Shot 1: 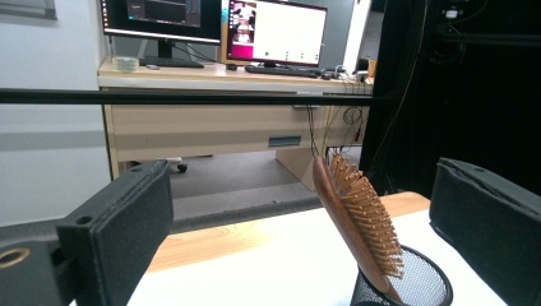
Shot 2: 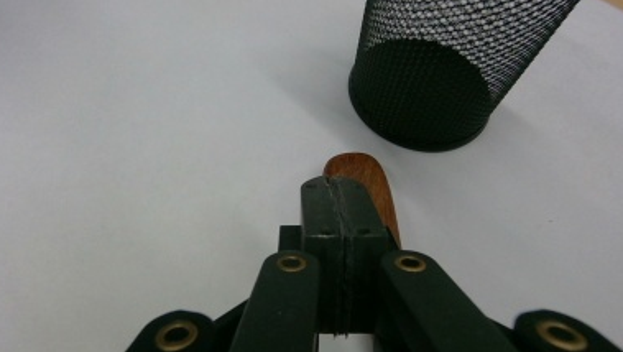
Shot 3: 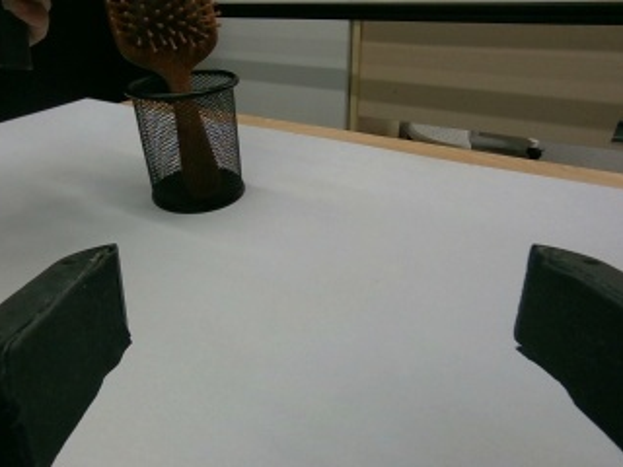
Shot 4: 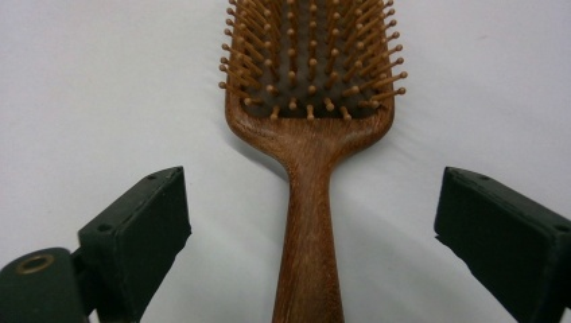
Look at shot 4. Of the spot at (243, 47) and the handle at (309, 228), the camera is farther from the spot at (243, 47).
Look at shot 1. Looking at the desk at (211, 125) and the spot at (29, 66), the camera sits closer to the spot at (29, 66).
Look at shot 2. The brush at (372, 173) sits 17 centimetres from the camera.
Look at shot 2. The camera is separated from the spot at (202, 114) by 20 centimetres.
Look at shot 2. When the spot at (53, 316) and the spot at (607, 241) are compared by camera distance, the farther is the spot at (607, 241).
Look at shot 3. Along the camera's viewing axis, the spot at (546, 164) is 48 centimetres out.
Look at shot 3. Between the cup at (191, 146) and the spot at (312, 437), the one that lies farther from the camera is the cup at (191, 146).
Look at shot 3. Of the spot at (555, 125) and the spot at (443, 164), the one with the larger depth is the spot at (555, 125).
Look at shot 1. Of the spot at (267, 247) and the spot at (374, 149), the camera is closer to the spot at (267, 247).
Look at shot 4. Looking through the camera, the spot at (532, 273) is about 6 centimetres away.
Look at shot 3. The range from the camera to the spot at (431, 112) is 147 centimetres.
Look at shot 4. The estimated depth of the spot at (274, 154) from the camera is 14 centimetres.
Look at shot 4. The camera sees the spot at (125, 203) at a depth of 7 centimetres.
